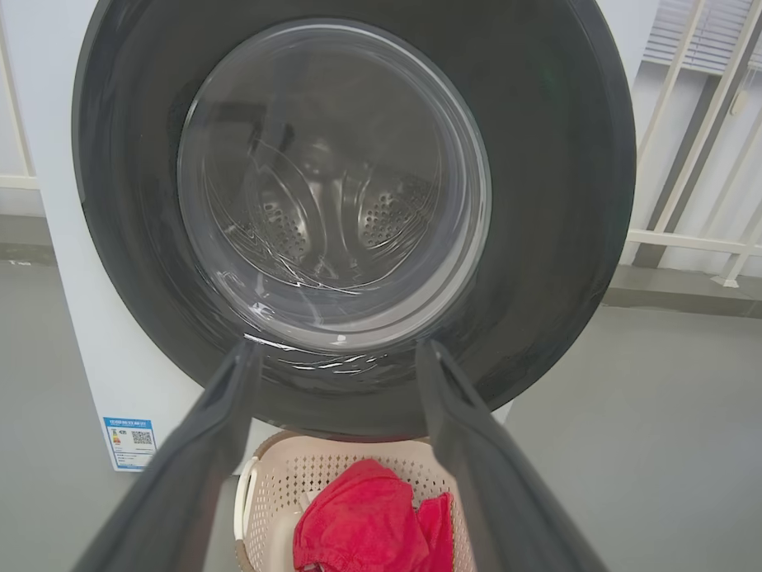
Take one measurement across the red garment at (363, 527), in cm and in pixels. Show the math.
Physical span ≈ 21.5 cm
Endpoints: (296, 527), (451, 527)
Span in pixels = 451 - 296 = 155 px
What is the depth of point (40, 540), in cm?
56.8
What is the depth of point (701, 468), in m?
0.81
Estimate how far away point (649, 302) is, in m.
1.49
